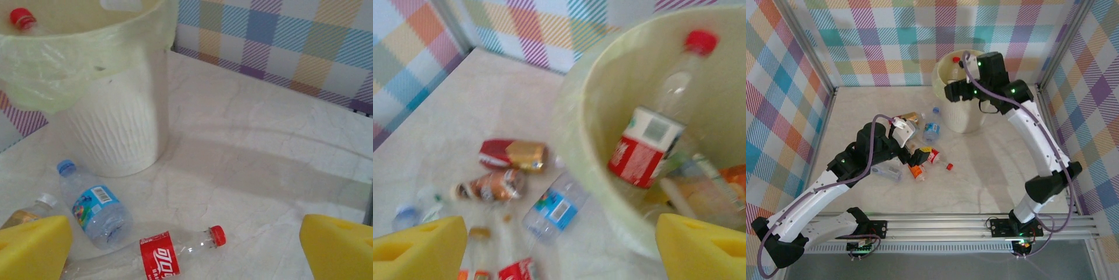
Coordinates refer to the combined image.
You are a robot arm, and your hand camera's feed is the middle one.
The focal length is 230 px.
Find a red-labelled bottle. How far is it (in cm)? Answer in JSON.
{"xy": [647, 142], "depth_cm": 27.5}
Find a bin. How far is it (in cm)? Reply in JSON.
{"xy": [586, 110], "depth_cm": 21.6}
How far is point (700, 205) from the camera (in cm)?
29.0
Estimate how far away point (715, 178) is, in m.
0.277
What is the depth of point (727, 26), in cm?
24.3
